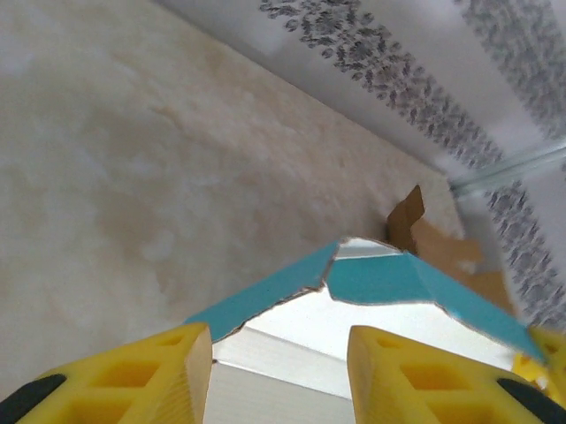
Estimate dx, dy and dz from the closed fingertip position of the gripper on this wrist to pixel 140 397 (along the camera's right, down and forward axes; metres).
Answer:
(-0.024, -0.004, -0.036)

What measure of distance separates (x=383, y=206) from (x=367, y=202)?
0.127ft

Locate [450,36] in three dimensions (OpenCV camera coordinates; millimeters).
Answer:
(203, -209, 402)

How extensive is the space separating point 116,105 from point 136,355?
21.4 cm

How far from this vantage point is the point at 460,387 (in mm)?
65

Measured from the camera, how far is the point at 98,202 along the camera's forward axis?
20.9cm

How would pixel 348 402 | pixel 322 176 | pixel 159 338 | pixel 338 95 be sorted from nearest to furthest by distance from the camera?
1. pixel 159 338
2. pixel 348 402
3. pixel 322 176
4. pixel 338 95

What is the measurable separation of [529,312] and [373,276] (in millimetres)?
662

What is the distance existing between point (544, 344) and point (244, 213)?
20.8 centimetres

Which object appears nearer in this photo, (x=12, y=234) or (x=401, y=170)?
(x=12, y=234)

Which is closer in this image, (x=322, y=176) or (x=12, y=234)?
(x=12, y=234)

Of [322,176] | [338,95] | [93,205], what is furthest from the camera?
[338,95]

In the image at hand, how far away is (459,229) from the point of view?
64.5cm

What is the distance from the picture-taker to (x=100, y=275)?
0.642ft

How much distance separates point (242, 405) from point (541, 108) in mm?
615

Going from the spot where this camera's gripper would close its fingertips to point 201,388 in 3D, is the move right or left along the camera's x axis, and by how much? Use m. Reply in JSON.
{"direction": "left", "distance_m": 0.019}

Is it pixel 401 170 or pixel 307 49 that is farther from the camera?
pixel 401 170

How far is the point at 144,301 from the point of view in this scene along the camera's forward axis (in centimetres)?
20.8

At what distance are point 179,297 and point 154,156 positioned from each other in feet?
0.328

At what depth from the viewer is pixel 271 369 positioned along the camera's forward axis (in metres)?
0.250

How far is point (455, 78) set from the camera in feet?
1.525

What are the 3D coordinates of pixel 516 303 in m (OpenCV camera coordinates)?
(0.444, 0.164, 0.639)

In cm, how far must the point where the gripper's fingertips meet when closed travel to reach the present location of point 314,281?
2.8

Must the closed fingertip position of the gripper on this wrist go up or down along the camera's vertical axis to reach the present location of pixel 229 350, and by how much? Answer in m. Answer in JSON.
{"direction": "down", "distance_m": 0.056}

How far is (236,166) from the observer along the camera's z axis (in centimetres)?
30.0

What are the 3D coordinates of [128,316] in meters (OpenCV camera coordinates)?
(-0.085, 0.058, 0.198)

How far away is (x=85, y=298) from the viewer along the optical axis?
18.7 cm
